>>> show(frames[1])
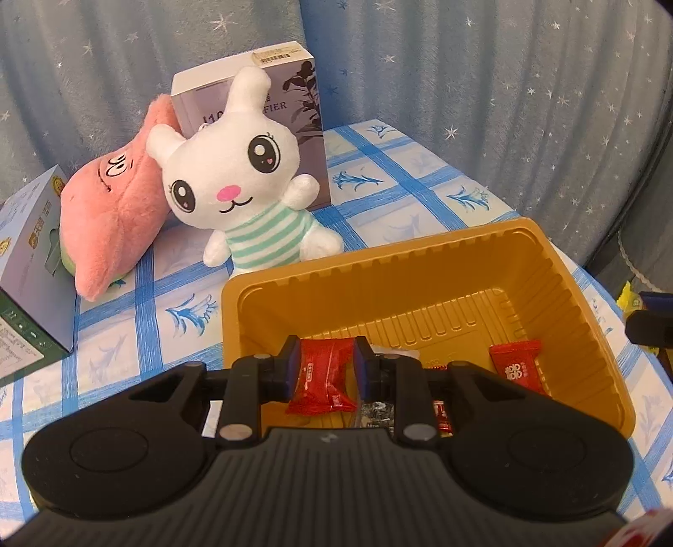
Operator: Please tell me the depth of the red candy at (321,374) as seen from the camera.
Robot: 21.1 centimeters.
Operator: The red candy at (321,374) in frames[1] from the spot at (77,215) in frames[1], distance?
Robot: 29.8 centimeters.
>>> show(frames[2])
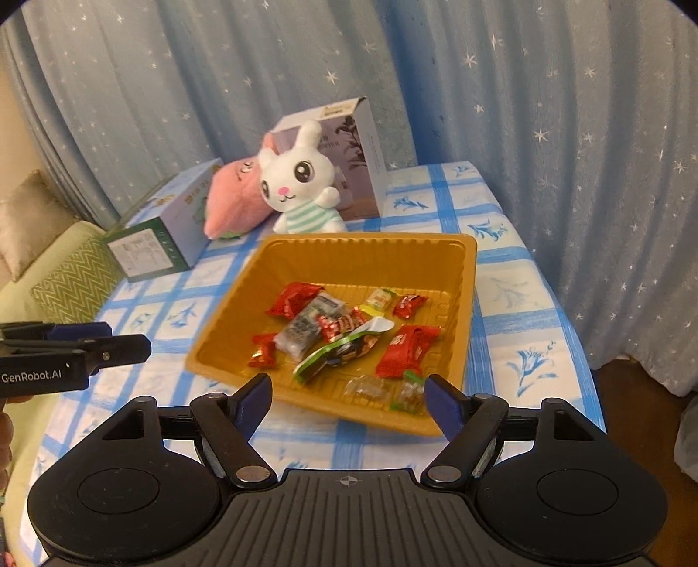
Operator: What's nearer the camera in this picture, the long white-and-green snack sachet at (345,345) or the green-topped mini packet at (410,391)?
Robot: The green-topped mini packet.
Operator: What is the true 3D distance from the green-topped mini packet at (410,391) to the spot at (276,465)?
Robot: 14.7 centimeters.
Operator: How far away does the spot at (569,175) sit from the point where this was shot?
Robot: 50.8 centimeters.
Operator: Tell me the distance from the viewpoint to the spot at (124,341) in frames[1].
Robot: 27.3 centimeters.
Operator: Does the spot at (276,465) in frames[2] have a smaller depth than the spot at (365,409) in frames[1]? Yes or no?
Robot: No.
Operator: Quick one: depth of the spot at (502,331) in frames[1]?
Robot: 25.0 centimeters.
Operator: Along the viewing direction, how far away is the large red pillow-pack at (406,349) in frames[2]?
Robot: 30.2 centimeters.
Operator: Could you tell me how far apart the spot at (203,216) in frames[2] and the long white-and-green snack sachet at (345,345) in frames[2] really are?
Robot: 46.4 centimeters.
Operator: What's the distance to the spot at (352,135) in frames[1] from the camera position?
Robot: 48.9 centimeters.
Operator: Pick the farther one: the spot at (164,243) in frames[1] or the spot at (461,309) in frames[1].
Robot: The spot at (164,243) in frames[1].
